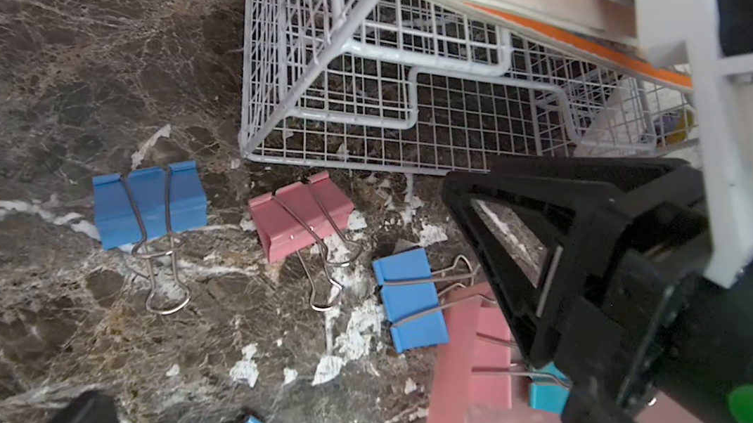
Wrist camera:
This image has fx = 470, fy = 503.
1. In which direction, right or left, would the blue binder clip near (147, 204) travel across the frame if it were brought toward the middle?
right
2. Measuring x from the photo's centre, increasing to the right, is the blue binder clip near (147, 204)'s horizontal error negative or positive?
negative
